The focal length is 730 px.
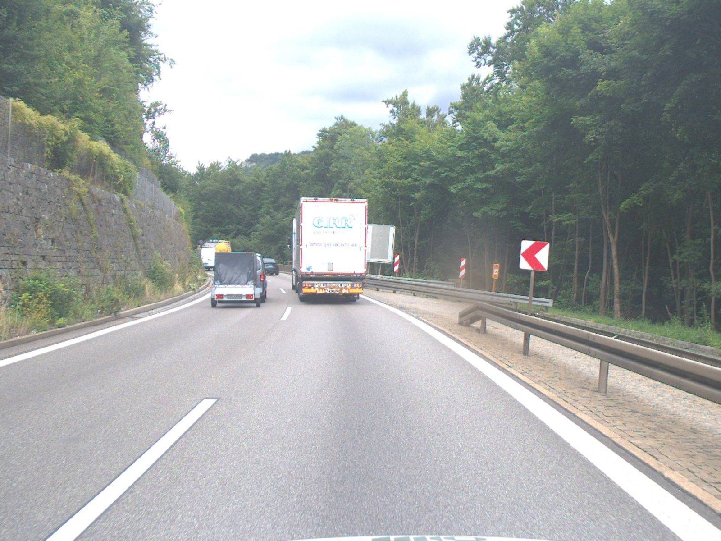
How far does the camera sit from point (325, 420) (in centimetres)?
731

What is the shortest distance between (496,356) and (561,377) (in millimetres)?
2116

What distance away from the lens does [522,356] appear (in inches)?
499

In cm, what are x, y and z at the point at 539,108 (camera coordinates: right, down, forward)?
(800, -692, 3226)

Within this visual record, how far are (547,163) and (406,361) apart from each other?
35.5m

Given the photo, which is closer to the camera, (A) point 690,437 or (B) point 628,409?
(A) point 690,437

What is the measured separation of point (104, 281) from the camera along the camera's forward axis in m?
22.9

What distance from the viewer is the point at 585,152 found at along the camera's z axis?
33.0m

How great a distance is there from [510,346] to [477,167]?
3737cm

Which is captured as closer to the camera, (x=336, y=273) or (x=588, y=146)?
(x=336, y=273)

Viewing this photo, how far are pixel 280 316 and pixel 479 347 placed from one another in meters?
9.24

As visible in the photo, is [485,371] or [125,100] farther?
[125,100]

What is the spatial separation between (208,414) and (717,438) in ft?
16.6

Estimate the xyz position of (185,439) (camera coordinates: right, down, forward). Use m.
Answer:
(-1.54, 1.41, 6.48)

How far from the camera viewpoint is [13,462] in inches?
226

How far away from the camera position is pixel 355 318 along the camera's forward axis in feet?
68.2

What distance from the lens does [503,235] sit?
49.2m

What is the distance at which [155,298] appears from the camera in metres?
26.9

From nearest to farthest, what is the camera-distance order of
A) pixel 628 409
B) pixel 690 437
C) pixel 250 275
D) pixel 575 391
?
1. pixel 690 437
2. pixel 628 409
3. pixel 575 391
4. pixel 250 275

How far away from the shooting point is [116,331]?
16.8 meters

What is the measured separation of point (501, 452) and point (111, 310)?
16.0 meters

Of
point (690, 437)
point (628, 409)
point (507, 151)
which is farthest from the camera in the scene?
point (507, 151)

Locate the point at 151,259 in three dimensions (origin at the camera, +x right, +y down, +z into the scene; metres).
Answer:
(-8.83, -0.46, 31.22)
